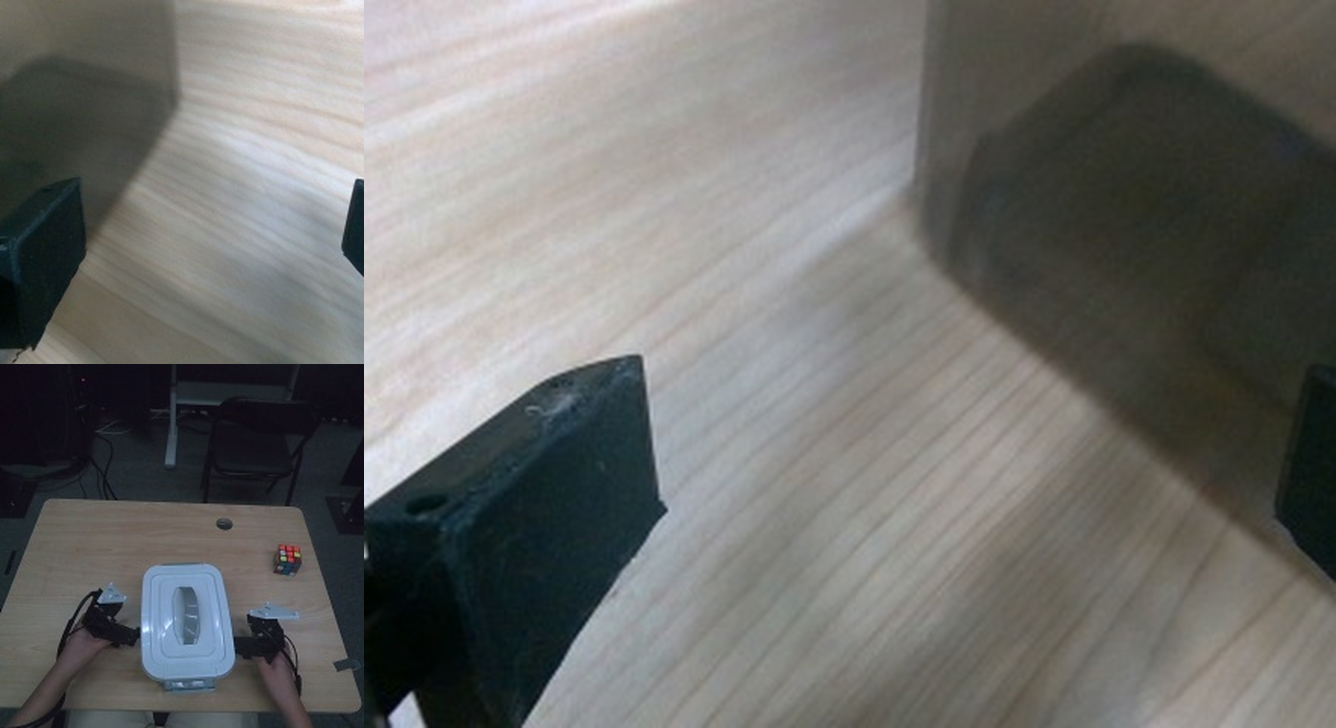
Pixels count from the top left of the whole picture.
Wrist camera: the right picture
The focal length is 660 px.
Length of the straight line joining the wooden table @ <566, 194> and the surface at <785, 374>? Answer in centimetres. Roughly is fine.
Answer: Best guess: 7 cm.
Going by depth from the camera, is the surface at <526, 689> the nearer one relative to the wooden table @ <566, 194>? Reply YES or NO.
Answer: YES.
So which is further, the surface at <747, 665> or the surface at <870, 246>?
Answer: That would be the surface at <870, 246>.
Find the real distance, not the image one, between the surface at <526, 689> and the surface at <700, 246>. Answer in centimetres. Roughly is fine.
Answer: Around 11 cm.
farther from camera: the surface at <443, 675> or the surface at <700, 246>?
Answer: I'd go with the surface at <700, 246>.
